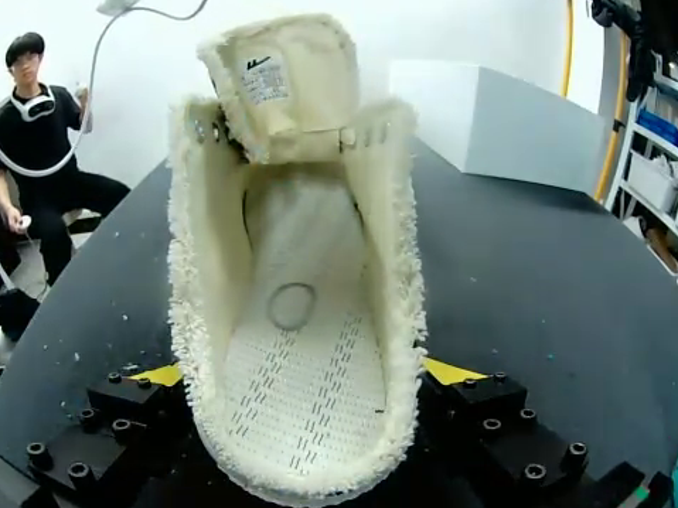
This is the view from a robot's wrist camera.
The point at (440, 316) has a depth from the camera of 15.4 cm.
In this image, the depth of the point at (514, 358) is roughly 13.0 cm.
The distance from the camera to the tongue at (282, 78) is 14.5 cm.
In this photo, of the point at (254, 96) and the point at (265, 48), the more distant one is the point at (254, 96).
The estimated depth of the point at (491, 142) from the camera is 33.1 cm.
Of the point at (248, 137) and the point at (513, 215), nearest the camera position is the point at (248, 137).
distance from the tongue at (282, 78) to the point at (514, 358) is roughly 19.6 cm
